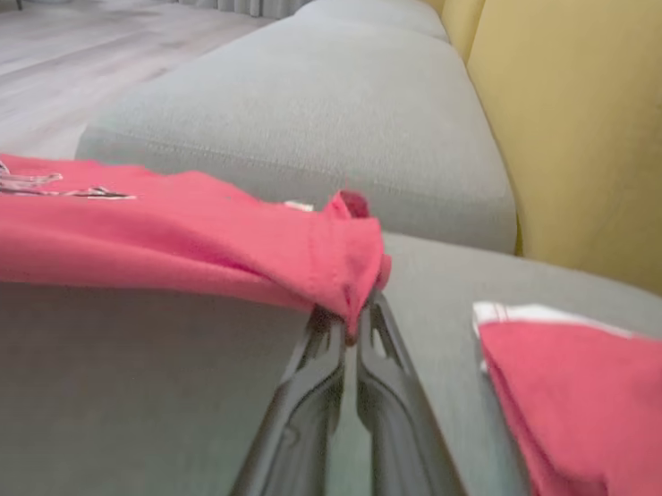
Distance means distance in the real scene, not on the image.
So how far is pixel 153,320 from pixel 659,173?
42.6 cm.
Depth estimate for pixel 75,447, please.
16.0 cm.
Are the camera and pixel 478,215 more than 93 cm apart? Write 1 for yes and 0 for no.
0
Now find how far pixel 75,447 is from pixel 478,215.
44.6 cm.
